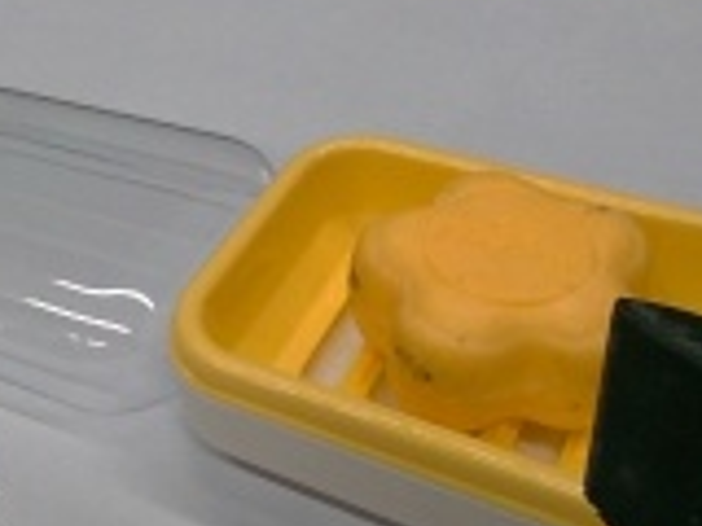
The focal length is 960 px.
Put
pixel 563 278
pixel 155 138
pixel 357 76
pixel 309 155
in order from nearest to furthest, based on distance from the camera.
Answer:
pixel 563 278 → pixel 309 155 → pixel 155 138 → pixel 357 76

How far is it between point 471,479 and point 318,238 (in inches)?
3.70

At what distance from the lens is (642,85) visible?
344 mm

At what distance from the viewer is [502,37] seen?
1.210 feet

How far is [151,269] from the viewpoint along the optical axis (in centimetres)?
27.2

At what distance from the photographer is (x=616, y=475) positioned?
100 mm

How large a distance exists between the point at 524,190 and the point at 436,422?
0.059 m

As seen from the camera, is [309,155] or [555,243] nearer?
[555,243]

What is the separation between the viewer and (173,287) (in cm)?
26.6

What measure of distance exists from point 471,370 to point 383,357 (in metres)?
0.025

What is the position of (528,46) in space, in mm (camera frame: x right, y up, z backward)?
(62, 78, -365)

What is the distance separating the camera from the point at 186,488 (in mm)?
217

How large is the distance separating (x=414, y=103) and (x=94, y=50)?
12.7cm

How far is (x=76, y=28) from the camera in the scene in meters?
0.380

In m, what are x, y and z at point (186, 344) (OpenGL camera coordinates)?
(-0.036, -0.018, -0.203)

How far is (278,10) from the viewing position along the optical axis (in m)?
0.387

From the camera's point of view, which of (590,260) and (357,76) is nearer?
(590,260)
